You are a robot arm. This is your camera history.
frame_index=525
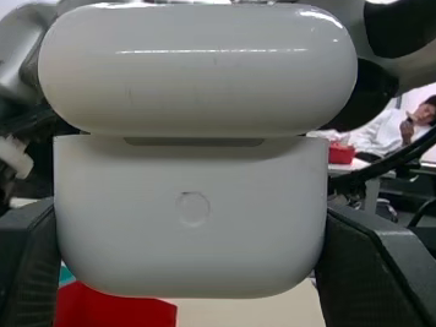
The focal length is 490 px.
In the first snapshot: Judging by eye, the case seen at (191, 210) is 3.4 inches from the camera.
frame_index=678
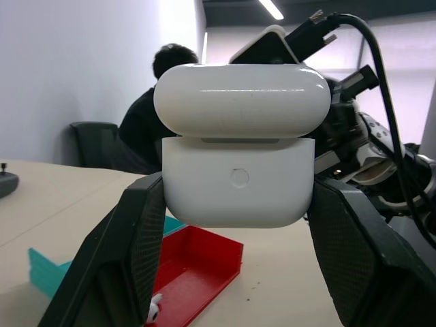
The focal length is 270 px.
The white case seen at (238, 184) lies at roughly 3.4 inches from the camera.
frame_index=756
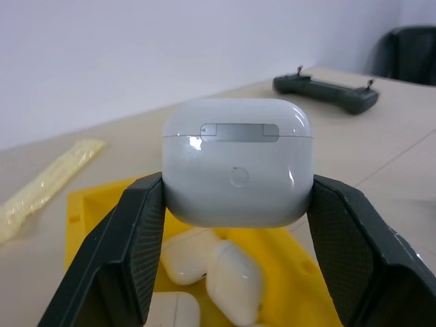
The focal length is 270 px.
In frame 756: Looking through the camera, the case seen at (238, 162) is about 3.4 inches away.
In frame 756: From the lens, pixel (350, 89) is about 21.3 inches away.
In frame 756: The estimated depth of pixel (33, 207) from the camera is 12.2 inches.
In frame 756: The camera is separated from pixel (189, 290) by 8.1 inches.
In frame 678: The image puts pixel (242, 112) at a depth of 3.0 inches.
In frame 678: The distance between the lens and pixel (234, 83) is 3.0 inches.
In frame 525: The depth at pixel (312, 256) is 3.5 inches.
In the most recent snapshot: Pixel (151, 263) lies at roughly 3.0 inches from the camera.
